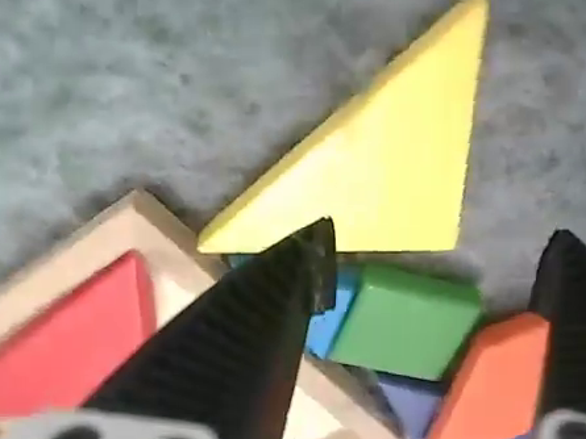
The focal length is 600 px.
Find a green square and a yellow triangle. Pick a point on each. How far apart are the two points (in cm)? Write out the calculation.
Green square: at (410, 321), depth ≈ 16.4 cm
Yellow triangle: at (381, 168), depth ≈ 14.1 cm
Gap in the image plane ≈ 4.4 cm
Depth gap = 16.4 - 14.1 = 2.3 cm
Total distance = √(gap in the image plane² + depth gap²) = √(4.4² + 2.3²) = 5.0 cm
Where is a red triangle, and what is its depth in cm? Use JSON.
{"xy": [55, 360], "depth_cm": 17.9}
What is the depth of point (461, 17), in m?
0.121
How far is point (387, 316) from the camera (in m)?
0.163
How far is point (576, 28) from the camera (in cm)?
12.8
